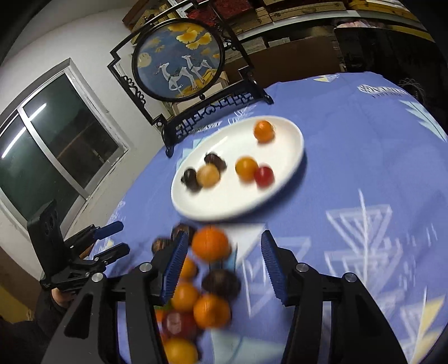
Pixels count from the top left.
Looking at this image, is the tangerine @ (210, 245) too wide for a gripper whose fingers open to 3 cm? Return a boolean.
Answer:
True
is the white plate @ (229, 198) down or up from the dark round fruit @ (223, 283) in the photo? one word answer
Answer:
Up.
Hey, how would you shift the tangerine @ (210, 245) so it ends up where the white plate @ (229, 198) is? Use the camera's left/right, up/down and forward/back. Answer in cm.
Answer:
2.3 cm right / 5.0 cm up / 8.2 cm forward.
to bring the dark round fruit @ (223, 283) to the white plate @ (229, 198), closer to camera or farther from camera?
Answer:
Farther.
